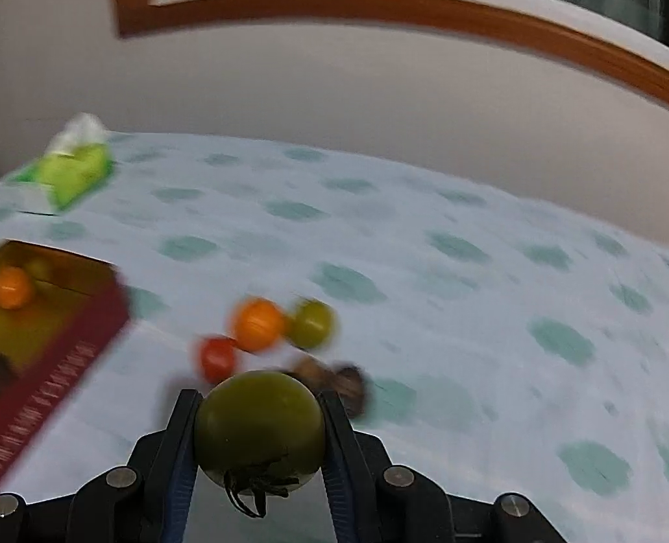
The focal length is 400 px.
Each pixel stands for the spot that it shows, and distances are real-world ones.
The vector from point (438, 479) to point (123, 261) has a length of 342 millimeters.
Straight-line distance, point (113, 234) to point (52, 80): 1069 millimeters.
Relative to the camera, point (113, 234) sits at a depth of 401 millimeters.
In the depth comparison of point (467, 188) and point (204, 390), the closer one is point (204, 390).
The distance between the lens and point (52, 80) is 973 millimeters.
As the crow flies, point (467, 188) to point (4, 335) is 587 millimeters.
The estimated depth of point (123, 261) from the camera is 361 millimeters.
